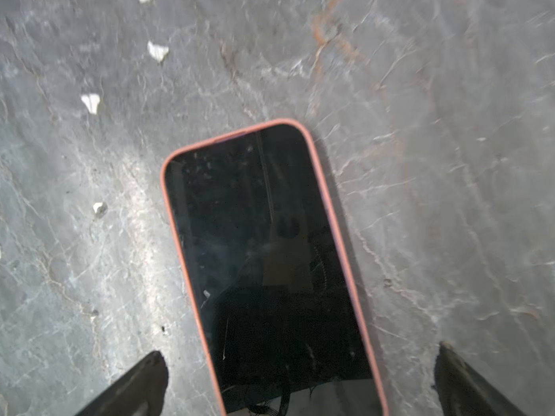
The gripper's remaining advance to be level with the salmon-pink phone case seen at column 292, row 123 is 7.3 cm.
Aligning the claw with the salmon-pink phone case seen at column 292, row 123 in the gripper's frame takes 0.1 cm left and 6.5 cm up.
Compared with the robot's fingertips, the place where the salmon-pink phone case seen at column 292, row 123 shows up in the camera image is higher.
